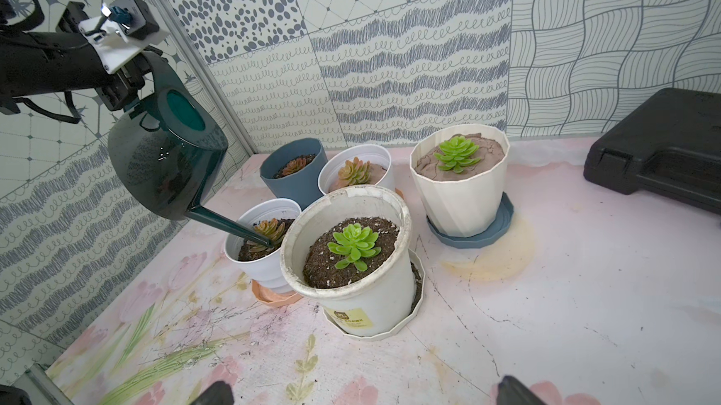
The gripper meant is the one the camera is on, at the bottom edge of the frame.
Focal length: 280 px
Measured from the camera, the soil located at (324, 276) is 34.8 cm away.
Seen from the wrist camera, the small white pot located at (462, 203) is offset from the fingertips by 13.7 cm right.
The lateral offset of the green succulent located at (456, 148) from the gripper fingertips is 13.5 cm right.
In the photo, the soil located at (324, 276) is found to the left of the gripper.
